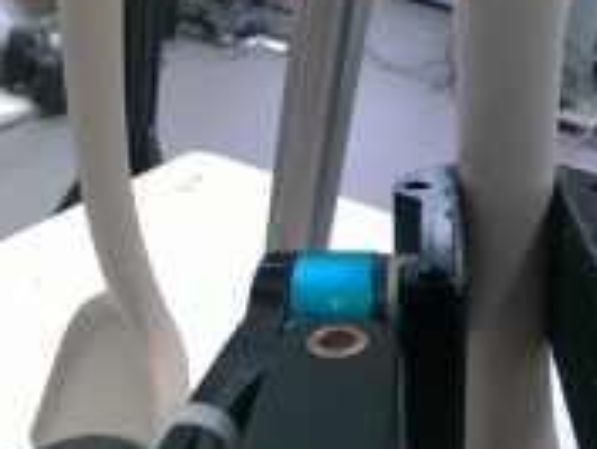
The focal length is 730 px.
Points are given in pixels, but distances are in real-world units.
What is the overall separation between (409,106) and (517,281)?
9.132 feet

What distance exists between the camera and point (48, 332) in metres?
0.453

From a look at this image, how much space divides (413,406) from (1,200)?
1830mm

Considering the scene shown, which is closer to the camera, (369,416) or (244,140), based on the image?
(369,416)

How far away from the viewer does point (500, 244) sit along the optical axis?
8.6 cm

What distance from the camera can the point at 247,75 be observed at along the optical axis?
9.444 ft

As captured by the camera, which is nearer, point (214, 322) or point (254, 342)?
point (254, 342)

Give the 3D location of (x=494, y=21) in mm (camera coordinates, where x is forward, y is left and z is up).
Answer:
(80, -22, 23)

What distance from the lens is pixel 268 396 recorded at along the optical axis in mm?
64

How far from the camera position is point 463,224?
0.288 feet

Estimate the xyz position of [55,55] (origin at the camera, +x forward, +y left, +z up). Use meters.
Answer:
(2.216, 0.679, 0.484)

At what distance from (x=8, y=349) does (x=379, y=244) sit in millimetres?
284

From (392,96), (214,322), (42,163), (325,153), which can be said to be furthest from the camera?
(392,96)

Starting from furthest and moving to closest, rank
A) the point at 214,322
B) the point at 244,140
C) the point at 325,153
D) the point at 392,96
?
the point at 392,96
the point at 244,140
the point at 214,322
the point at 325,153

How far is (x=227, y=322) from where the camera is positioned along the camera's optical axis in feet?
1.570

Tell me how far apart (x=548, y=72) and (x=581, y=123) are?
9.619 ft

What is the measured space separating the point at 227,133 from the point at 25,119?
55.7 cm

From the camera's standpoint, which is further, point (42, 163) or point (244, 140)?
point (244, 140)

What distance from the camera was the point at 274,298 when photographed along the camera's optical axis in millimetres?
84

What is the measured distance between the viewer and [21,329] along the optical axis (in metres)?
0.453

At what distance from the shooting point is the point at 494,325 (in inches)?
3.45

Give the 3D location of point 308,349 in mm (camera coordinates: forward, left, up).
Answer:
(70, -1, -12)
